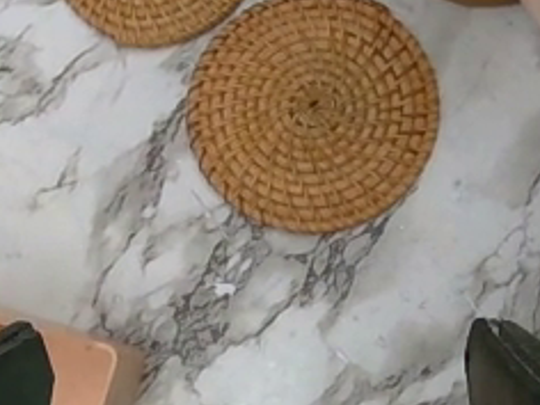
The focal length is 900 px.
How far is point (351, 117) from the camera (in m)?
0.38
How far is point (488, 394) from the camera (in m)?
0.14
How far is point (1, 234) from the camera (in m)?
0.39
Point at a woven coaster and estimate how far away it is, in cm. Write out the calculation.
Location: (314, 97)
Endpoints: (227, 200), (402, 25)
Size in the image = √((402 − 227)² + (200 − 25)²) = 247 px
Real size ≈ 10.6 cm
Depth = focal length × real size / size in the image = 900 × 10.6 / 247 = 38.6 cm
